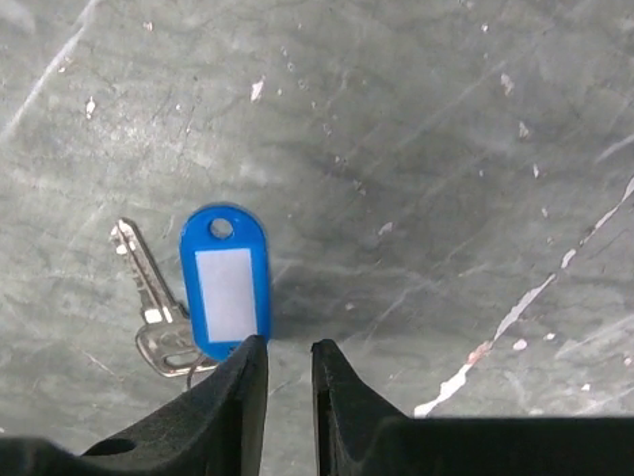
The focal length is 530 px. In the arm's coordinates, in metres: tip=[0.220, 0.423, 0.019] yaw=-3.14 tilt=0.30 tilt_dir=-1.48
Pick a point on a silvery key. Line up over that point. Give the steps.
Silvery key: pixel (146, 304)
Spot straight below the gripper: (301, 325)
Error right in the image ≈ -0.044 m
Error up in the image ≈ 0.007 m
Image right, in the arm's axes = (cos(yaw), sin(yaw)) = (cos(-3.14), sin(-3.14)) = (-1.000, -0.002)
Image up, in the arm's axes = (-sin(yaw), cos(yaw)) = (0.002, -1.000)
Move = error right * image right + error up * image up = -0.044 * (-1.000, -0.002) + 0.007 * (0.002, -1.000) = (0.044, -0.007) m
Goal = tip + move = (0.220, 0.423) + (0.044, -0.007) = (0.264, 0.416) m
Length of the move = sqrt(0.044^2 + (-0.007)^2) = 0.045 m
Lined up before moving (within 0.02 m)? 0.045 >= 0.02, so no
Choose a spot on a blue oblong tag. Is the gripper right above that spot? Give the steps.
Blue oblong tag: pixel (226, 285)
Spot straight below the gripper: (301, 325)
Error right in the image ≈ -0.020 m
Error up in the image ≈ 0.015 m
Image right, in the arm's axes = (cos(yaw), sin(yaw)) = (cos(-3.14), sin(-3.14)) = (-1.000, -0.002)
Image up, in the arm's axes = (-sin(yaw), cos(yaw)) = (0.002, -1.000)
Move = error right * image right + error up * image up = -0.020 * (-1.000, -0.002) + 0.015 * (0.002, -1.000) = (0.020, -0.015) m
Goal = tip + move = (0.220, 0.423) + (0.020, -0.015) = (0.240, 0.408) m
Length of the move = sqrt(0.020^2 + (-0.015)^2) = 0.025 m
Lined up (within 0.02 m)? 0.025 >= 0.02, so no
